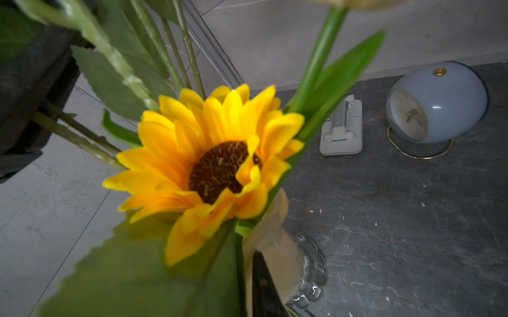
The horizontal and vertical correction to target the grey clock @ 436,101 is 20.3 centimetres right and 5.5 centimetres up.
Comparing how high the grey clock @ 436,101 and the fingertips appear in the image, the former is higher.
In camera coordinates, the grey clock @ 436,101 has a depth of 18.9 centimetres.
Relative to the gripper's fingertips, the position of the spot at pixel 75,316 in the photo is lower.
